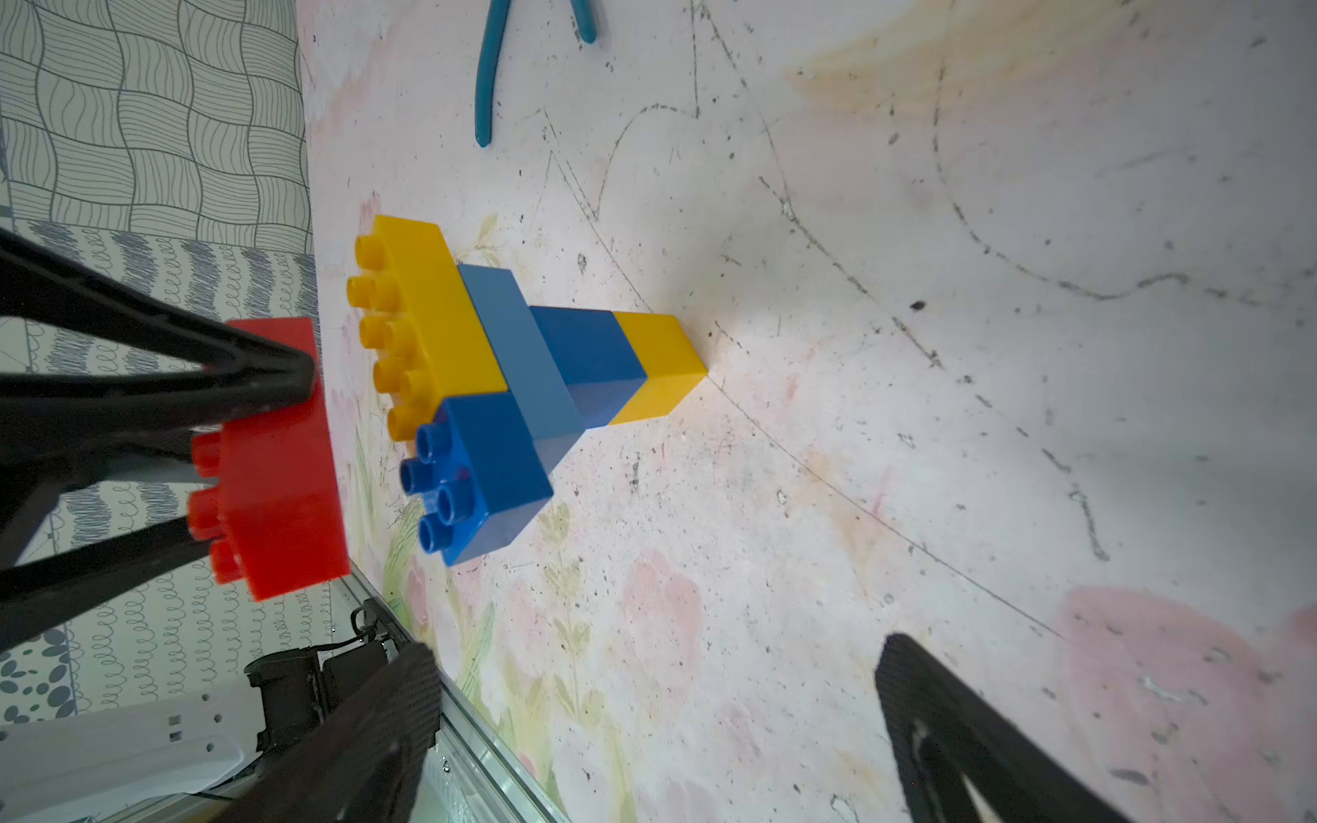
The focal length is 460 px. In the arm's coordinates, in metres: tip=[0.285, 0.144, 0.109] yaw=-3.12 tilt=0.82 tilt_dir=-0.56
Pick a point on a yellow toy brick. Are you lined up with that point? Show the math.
Yellow toy brick: pixel (422, 330)
Spot straight below the gripper: (835, 541)
Gap right in the picture ≈ -0.070 m
Gap up in the picture ≈ 0.067 m
Picture right, in the arm's axes = (cos(yaw), sin(yaw)) = (cos(-3.12), sin(-3.12)) = (-1.000, -0.022)
Picture up, in the arm's axes = (-sin(yaw), cos(yaw)) = (0.022, -1.000)
Move = gap right × picture right + gap up × picture up = -0.070 × (-1.000, -0.022) + 0.067 × (0.022, -1.000) = (0.071, -0.065) m
Goal = tip + move = (0.285, 0.144) + (0.071, -0.065) = (0.356, 0.079) m
Distance to move = √(0.071² + (-0.065)²) = 0.096 m
Lined up (within 0.02 m)? 0.096 ≥ 0.02, so no
